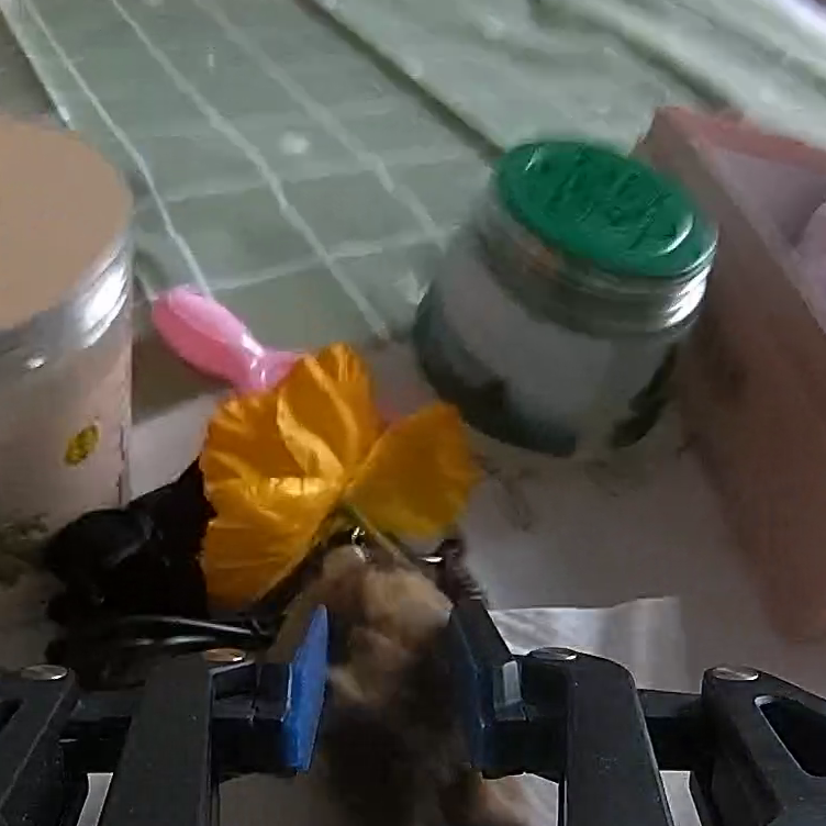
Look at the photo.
| pixel of the green-lidded jar | (576, 290) |
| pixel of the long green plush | not in the image |
| orange fabric flower position in the image | (326, 477) |
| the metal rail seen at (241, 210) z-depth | no metal rail in view |
